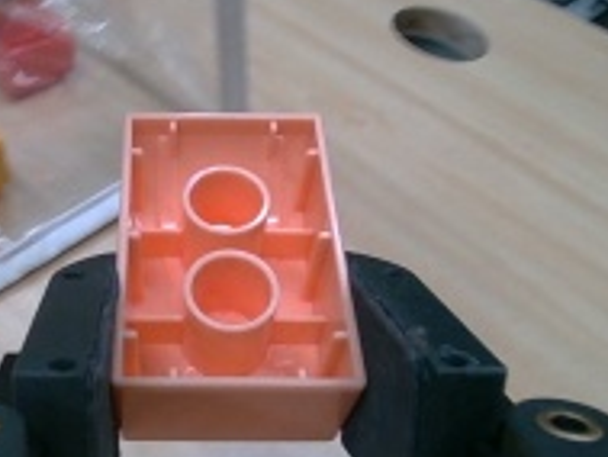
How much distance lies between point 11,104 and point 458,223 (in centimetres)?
18.0

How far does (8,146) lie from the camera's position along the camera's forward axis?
0.812 ft

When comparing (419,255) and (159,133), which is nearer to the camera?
(159,133)

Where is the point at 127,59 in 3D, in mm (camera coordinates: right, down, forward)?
(-78, -74, 302)

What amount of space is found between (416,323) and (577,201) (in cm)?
24.5

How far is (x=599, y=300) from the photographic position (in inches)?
10.71

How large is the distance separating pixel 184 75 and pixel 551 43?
0.202 m

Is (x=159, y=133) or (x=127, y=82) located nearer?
(x=159, y=133)

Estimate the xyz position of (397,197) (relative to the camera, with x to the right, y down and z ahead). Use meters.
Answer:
(0.034, -0.012, 0.283)

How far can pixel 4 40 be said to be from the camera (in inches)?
10.55

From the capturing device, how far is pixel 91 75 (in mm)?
288

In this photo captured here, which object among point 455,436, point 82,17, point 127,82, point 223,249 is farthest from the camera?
point 82,17

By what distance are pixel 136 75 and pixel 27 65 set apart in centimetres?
4.8

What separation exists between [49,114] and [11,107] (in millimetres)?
16

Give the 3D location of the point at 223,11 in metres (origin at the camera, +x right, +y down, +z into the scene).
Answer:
(-0.028, -0.074, 0.240)

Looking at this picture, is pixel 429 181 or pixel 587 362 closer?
pixel 587 362

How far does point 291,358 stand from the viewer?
0.318 feet

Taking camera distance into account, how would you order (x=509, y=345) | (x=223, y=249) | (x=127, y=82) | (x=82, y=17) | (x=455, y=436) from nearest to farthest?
1. (x=455, y=436)
2. (x=223, y=249)
3. (x=509, y=345)
4. (x=127, y=82)
5. (x=82, y=17)

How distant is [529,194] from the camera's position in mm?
304

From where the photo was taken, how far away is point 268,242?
11.1 centimetres

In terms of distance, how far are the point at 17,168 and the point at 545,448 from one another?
8.55 inches

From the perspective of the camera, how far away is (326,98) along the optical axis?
318mm

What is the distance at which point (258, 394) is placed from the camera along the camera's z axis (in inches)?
3.42
